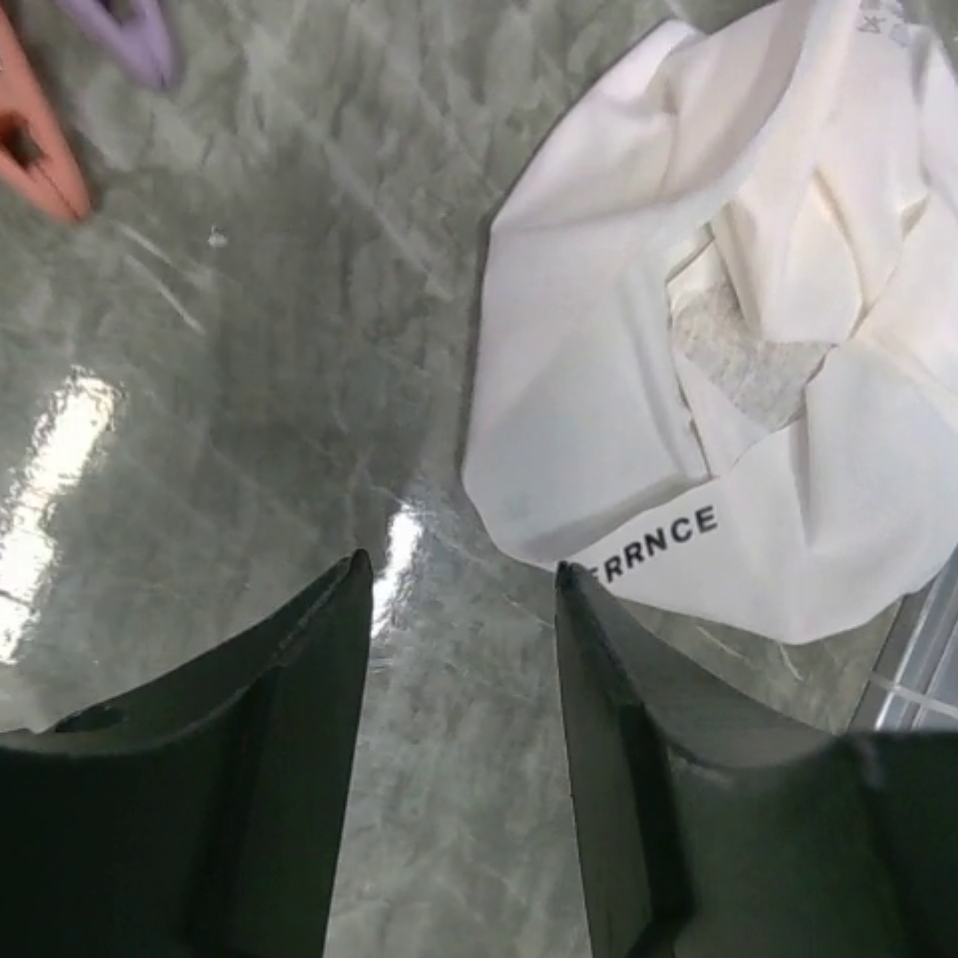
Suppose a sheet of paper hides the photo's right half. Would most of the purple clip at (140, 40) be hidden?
no
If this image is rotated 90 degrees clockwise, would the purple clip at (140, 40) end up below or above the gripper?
above
